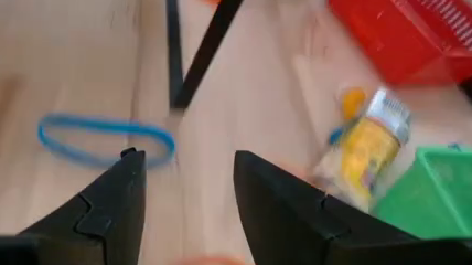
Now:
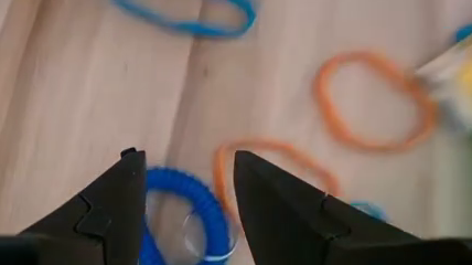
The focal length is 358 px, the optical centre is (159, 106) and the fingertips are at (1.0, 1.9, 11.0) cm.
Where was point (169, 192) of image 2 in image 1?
out of view
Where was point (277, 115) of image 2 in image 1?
[209, 232]
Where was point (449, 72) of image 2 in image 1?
[335, 166]
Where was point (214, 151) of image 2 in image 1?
out of view
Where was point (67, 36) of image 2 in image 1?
[6, 186]
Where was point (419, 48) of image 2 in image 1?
[309, 151]
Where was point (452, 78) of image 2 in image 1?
[339, 172]
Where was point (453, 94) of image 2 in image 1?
[344, 185]
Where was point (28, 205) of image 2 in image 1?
out of view
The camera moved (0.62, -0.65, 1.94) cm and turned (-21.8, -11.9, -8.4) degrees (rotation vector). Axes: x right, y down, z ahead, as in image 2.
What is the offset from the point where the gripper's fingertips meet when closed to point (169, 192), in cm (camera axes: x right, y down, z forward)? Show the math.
Match in image 1: out of view, so can't triangulate
Depth ≈ 16.5 cm
Right of the camera = (x − centre x) × depth ÷ focal length = (169 − 159) × 16.5 ÷ 358 = 0.5 cm
Down from the camera = (y − centre y) × depth ÷ focal length = (192 − 106) × 16.5 ÷ 358 = 4.0 cm
From the fingertips = (right, down, depth) − fingertips = (0.5, 4.0, 16.5) − (1.0, 1.9, 11.0) = (-0.5, 2.1, 5.5) cm
Between the fingers? no
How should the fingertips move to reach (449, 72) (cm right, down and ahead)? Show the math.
Match in image 1: (335, 166)
Lens distortion: small, but the point shifts too little to triangulate reliably
Depth ≈ 18.1 cm
Right of the camera ≈ 14.9 cm
Down from the camera ≈ -1.8 cm
From the fingertips = (right, down, depth) − fingertips = (14.9, -1.8, 18.1) − (1.0, 1.9, 11.0) = (13.9, -3.7, 7.1) cm
Between the fingers? no
